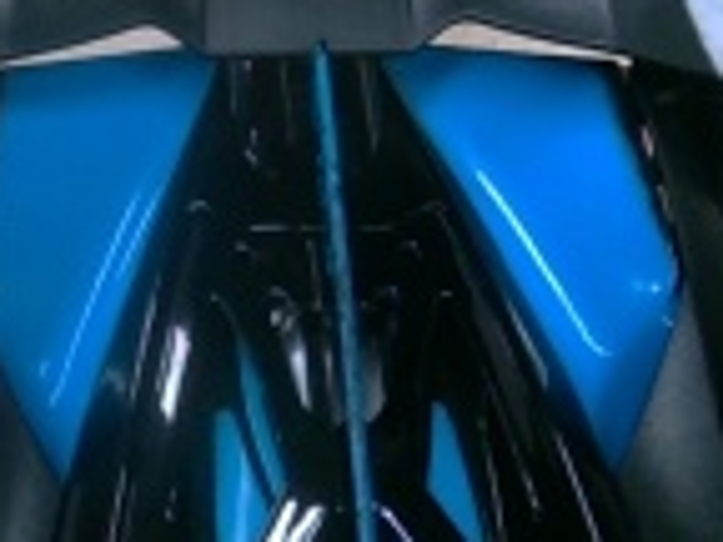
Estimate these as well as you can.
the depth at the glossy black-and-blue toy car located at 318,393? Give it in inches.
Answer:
About 2.9 inches.
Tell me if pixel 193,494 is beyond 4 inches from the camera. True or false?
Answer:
False.
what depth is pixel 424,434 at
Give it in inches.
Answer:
About 2.9 inches.
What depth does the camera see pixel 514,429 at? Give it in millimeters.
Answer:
About 74 millimeters.
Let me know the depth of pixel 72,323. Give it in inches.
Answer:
About 2.8 inches.
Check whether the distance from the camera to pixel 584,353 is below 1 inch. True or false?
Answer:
False.
